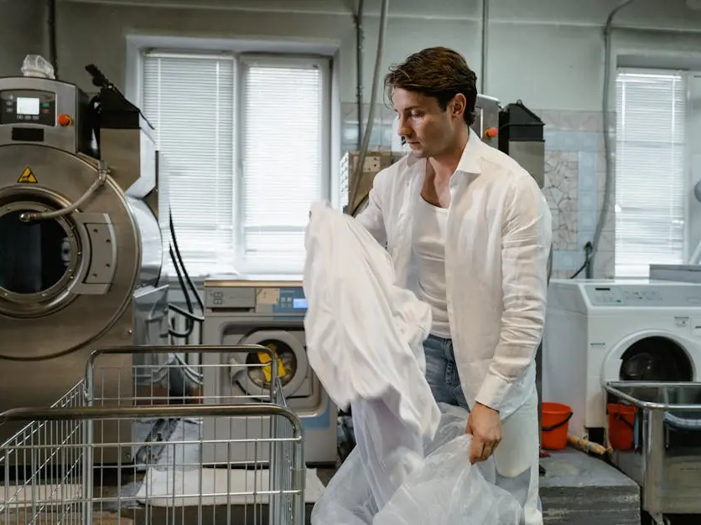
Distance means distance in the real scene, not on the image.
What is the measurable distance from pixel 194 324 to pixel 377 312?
2.47m

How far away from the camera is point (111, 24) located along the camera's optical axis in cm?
324

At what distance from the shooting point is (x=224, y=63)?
139 inches

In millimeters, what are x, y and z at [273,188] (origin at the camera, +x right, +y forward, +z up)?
(-489, 3589, 469)

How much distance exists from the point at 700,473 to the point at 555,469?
532 mm

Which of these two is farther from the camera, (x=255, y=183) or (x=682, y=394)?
(x=255, y=183)

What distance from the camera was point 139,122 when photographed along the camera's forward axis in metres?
2.31

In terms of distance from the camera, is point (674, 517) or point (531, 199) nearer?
point (531, 199)

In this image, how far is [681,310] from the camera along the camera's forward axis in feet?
8.55

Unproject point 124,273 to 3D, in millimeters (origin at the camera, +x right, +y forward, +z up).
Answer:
(-899, 2231, -43)

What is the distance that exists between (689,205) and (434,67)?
332 cm

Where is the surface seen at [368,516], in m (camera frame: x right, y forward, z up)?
(0.04, 1.30, -0.58)

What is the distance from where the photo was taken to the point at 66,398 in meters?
1.35

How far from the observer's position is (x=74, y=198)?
218cm

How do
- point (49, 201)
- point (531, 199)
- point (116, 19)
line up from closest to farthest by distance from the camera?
point (531, 199), point (49, 201), point (116, 19)

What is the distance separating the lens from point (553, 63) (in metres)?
3.52

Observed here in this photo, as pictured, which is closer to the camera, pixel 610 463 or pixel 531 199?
pixel 531 199

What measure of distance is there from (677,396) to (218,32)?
306 cm

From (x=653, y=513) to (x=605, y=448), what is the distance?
1.05ft

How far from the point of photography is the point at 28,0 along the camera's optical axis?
3.17 meters

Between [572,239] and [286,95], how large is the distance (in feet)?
6.55

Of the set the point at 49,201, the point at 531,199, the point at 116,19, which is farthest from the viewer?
the point at 116,19

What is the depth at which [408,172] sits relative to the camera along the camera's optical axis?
144cm
